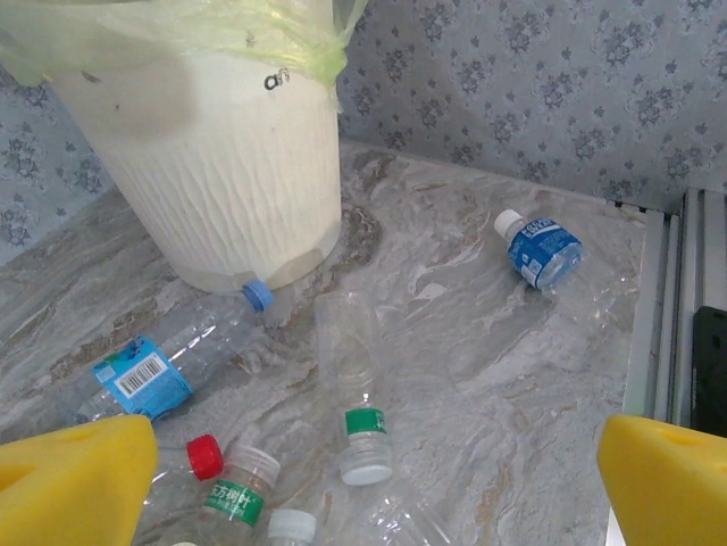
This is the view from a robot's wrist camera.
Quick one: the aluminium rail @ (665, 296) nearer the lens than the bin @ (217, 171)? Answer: No
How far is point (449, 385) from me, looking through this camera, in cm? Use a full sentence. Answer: The camera is separated from point (449, 385) by 41.2 cm.
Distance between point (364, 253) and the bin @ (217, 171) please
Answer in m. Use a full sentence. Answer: The vector from point (364, 253) to the bin @ (217, 171) has a length of 0.217 m.
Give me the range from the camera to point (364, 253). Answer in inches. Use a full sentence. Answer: The distance between the lens and point (364, 253) is 21.0 in.
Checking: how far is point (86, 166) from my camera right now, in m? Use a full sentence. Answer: The distance between the lens and point (86, 166) is 0.610 m.
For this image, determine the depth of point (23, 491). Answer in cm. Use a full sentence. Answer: In this image, the depth of point (23, 491) is roughly 6.3 cm.
